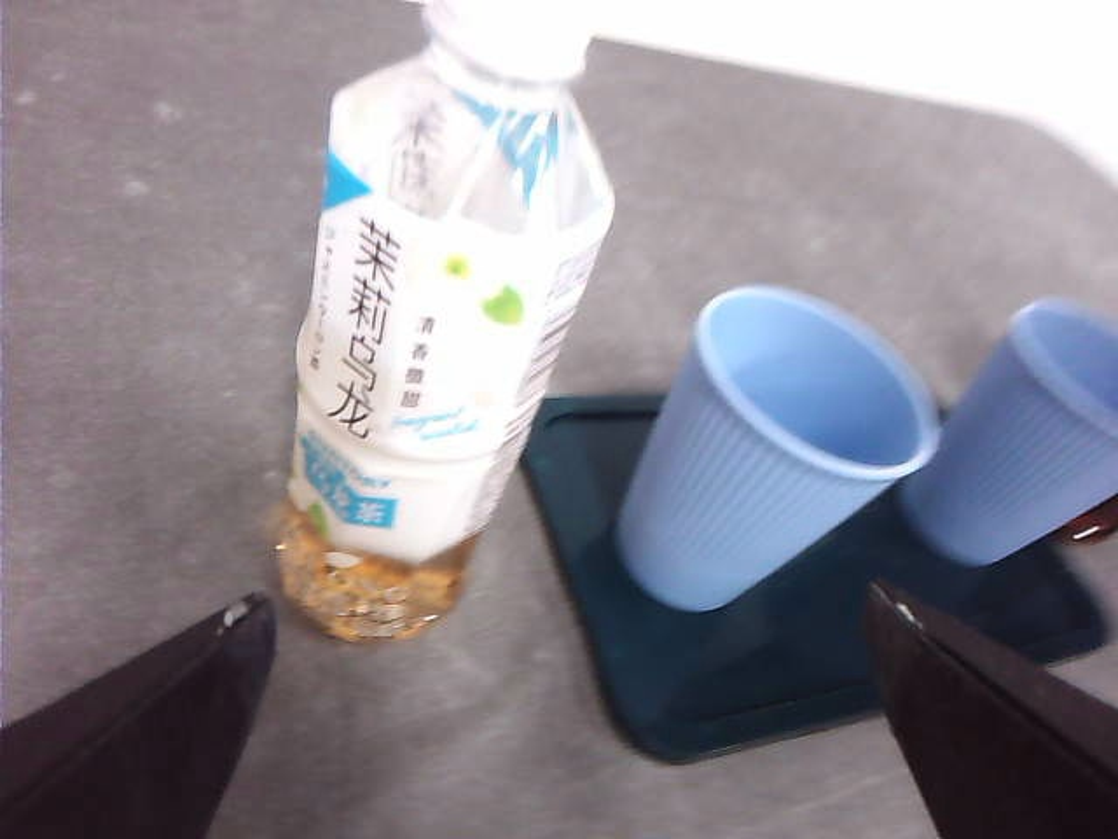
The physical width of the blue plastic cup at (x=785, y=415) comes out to 7.5 centimetres.
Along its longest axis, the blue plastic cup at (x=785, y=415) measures 12.0 centimetres.
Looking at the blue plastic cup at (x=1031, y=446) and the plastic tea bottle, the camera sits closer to the plastic tea bottle.
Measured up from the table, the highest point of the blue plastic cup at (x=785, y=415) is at 10.8 centimetres.
